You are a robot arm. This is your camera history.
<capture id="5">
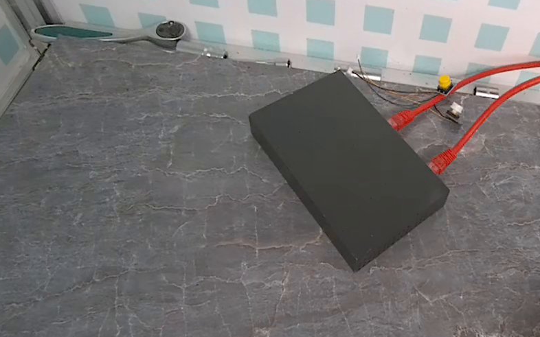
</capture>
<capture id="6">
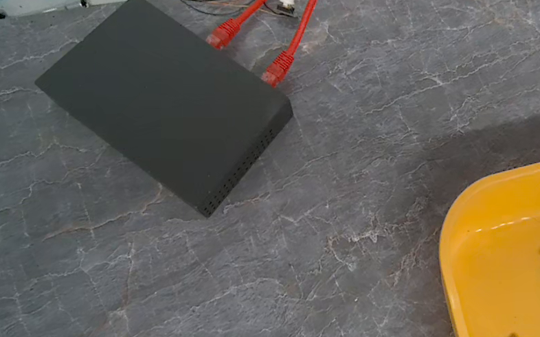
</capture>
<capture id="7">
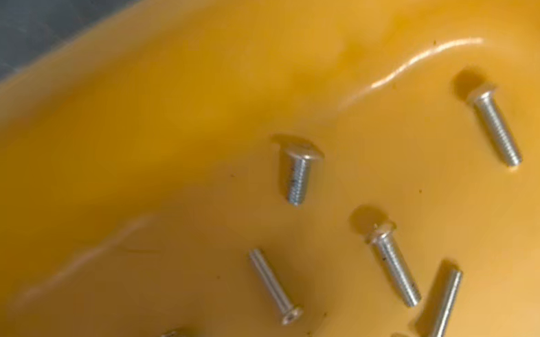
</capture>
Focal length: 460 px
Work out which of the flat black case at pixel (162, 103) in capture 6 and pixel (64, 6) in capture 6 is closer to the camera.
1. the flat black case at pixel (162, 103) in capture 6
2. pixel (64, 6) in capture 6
1.

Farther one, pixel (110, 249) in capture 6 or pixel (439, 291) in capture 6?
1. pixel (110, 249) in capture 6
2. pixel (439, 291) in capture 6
1.

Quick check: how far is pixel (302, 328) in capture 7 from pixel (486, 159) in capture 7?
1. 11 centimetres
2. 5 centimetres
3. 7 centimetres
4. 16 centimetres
3.

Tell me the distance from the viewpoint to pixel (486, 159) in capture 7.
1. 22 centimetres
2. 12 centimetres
2.

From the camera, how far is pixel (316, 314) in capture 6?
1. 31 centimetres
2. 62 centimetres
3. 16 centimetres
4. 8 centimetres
1.

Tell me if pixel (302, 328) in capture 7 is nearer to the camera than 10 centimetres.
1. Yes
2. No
2.

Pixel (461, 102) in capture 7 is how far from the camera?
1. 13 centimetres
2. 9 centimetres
1.

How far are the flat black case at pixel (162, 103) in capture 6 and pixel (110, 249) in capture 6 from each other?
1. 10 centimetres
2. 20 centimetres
1.

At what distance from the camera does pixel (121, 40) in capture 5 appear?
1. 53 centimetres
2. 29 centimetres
1.

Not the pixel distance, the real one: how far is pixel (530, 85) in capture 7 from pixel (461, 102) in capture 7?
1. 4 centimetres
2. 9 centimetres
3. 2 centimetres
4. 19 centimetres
3.

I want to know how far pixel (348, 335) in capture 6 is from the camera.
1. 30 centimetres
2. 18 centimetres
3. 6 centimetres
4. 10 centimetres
1.

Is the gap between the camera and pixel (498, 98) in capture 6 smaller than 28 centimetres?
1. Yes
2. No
2.

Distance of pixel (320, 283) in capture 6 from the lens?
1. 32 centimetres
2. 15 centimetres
1.

